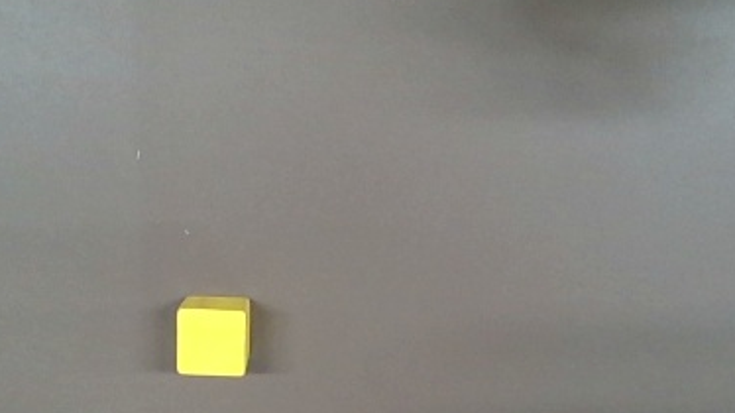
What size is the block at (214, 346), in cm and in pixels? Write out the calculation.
True size ≈ 5.9 cm
Endpoints: (214, 295), (214, 376)
Size in the image = 376 - 295 = 81 px
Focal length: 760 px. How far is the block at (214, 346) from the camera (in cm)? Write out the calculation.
Distance from the camera = focal length · true size / size in the image = 760 · 5.9 / 81 = 55.4 cm
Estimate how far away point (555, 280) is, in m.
0.587
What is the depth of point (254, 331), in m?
0.594
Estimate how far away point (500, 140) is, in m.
0.567
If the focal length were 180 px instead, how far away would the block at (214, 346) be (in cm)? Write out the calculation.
Distance from the camera = focal length · true size / size in the image = 180 · 5.9 / 81 = 13.1 cm
